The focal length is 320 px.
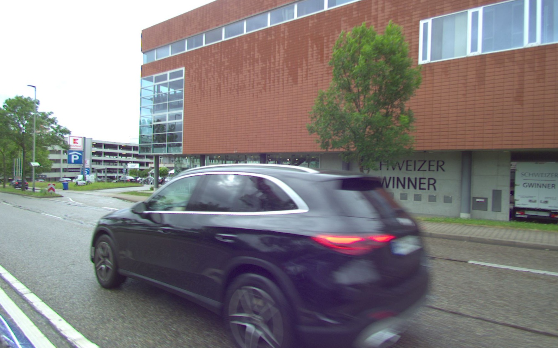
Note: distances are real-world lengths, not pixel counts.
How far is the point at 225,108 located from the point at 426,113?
16287mm

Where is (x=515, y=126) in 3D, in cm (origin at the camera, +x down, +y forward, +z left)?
(-237, 1705, -1212)

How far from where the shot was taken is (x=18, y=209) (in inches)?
678

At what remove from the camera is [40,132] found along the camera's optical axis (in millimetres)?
32877

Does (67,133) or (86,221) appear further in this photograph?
(67,133)

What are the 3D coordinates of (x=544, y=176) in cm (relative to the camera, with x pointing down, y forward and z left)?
(11, 1806, -1431)

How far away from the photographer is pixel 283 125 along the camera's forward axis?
976 inches

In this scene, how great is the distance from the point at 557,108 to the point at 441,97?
5138 millimetres

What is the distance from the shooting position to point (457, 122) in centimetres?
1850

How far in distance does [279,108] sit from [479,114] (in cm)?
1302

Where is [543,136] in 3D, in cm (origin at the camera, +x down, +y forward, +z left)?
(-181, 1646, -1301)

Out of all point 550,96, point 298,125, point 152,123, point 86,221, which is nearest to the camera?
point 86,221

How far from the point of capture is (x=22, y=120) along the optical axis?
3167 cm

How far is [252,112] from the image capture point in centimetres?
2651

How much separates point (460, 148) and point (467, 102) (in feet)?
8.09

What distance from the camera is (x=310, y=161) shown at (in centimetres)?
268

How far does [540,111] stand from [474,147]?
3.21 metres

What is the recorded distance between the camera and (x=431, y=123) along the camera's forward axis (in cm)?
1923

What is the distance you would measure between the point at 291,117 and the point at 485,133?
40.4 feet

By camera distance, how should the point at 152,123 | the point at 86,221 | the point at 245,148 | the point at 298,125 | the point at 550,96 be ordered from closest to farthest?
the point at 86,221 → the point at 550,96 → the point at 298,125 → the point at 245,148 → the point at 152,123

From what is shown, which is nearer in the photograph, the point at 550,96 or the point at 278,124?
the point at 550,96

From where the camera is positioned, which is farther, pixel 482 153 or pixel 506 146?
pixel 482 153

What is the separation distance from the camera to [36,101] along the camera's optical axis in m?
30.9
